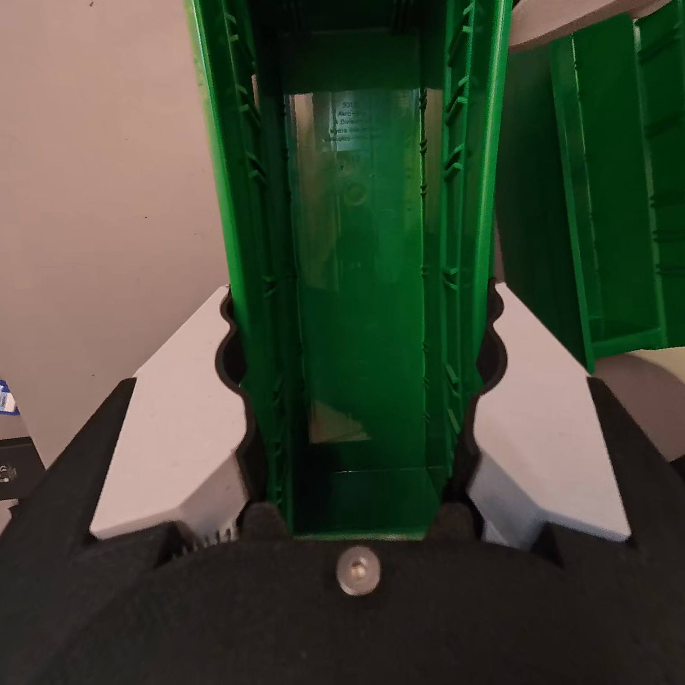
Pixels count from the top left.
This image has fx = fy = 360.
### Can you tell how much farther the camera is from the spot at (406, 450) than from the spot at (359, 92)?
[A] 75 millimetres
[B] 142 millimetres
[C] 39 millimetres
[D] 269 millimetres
C

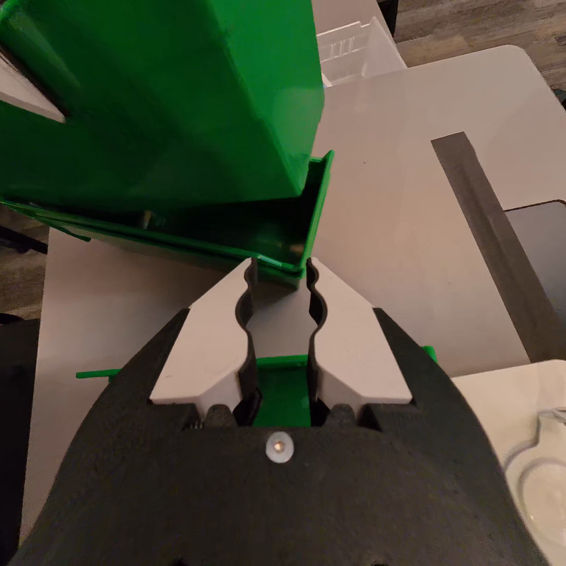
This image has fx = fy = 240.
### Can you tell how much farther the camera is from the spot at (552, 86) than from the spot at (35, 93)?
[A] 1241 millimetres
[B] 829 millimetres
A

